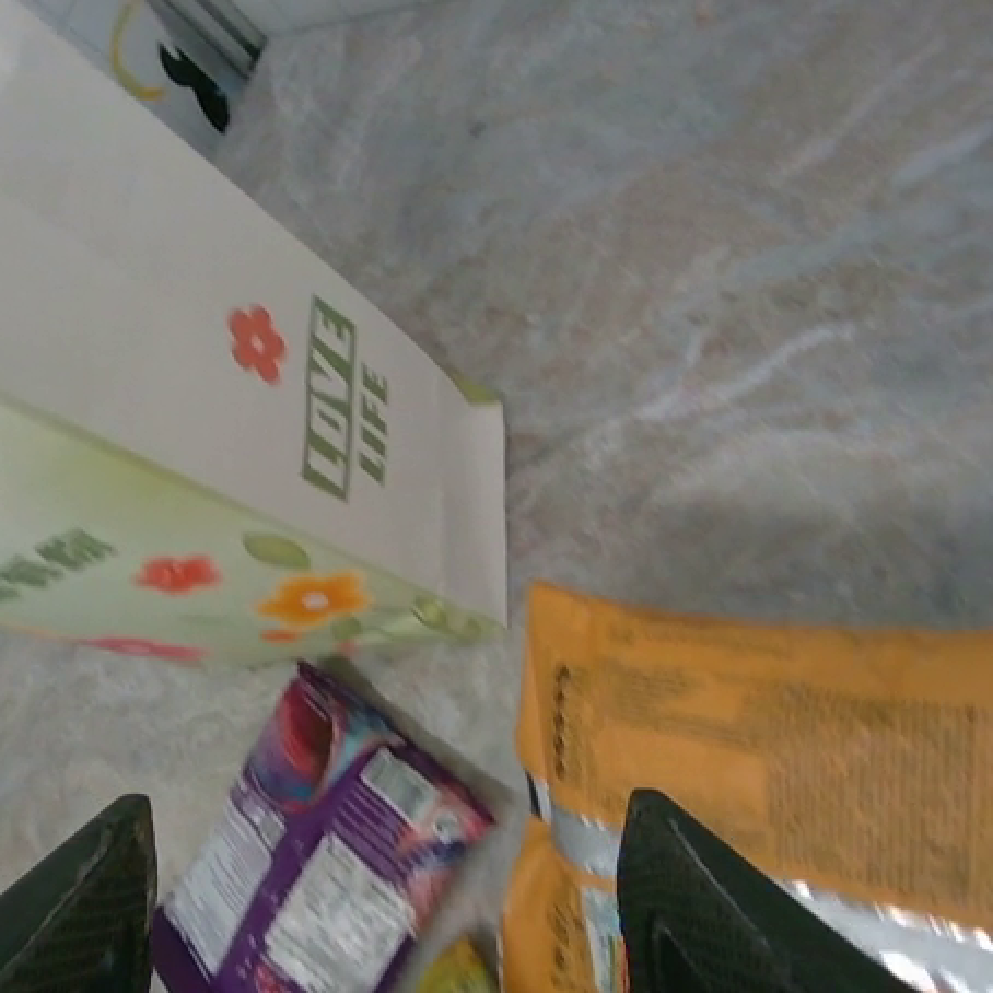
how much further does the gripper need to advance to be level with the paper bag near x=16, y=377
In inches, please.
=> 5.0 inches more.
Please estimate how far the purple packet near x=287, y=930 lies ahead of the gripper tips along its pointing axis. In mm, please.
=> 176 millimetres from the fingertips.
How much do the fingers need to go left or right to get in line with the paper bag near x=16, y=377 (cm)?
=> Close to 8.8 centimetres left.
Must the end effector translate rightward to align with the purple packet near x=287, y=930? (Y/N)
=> N.
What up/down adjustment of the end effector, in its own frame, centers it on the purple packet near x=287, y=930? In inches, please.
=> Shift 9.3 inches down.
